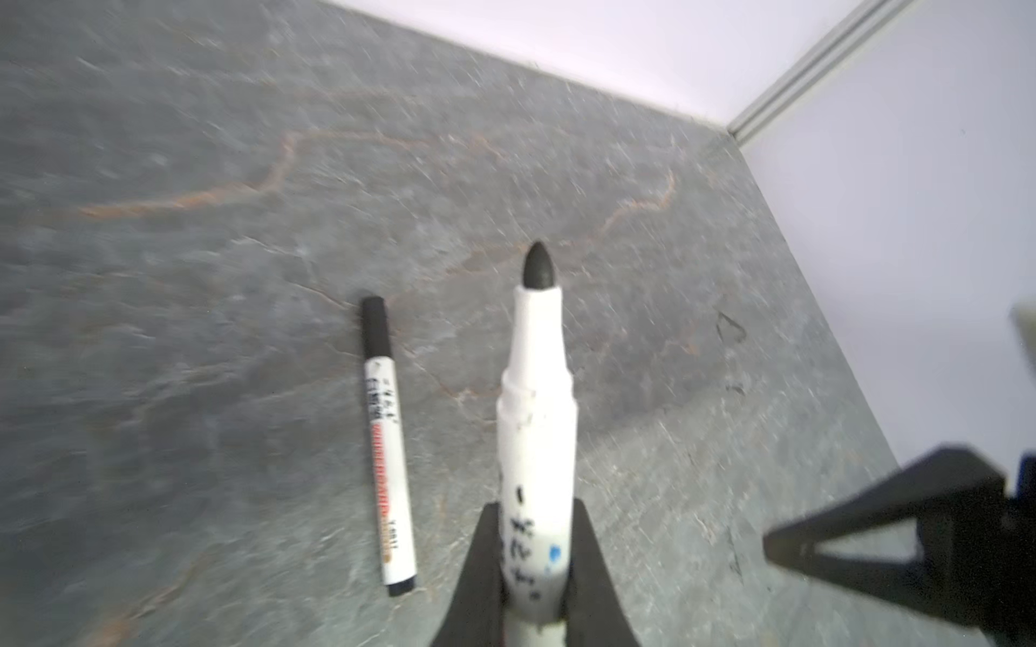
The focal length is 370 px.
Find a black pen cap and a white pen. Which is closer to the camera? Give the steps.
Black pen cap: at (372, 306), depth ≈ 20.3 cm
White pen: at (537, 403), depth ≈ 5.7 cm
Comparison: 5.7 < 20.3
Closer to the camera: white pen
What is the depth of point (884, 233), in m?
0.478
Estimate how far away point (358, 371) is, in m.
0.198
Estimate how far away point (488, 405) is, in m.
0.226
